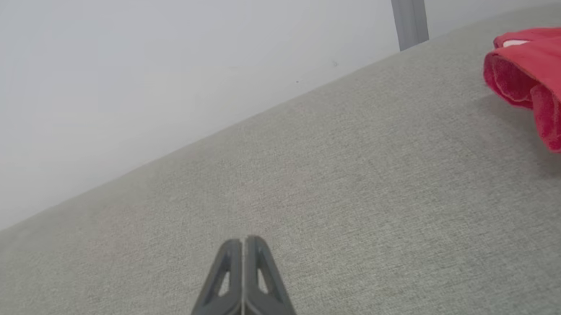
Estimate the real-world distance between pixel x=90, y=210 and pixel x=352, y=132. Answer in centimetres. approximately 30.1 centimeters
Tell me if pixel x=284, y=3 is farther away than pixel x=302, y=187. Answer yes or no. yes
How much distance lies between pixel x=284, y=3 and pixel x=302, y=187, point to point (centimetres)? approximately 38.0 centimeters
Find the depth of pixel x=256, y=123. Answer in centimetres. approximately 41.2 centimeters
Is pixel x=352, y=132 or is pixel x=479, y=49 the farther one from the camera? pixel x=479, y=49
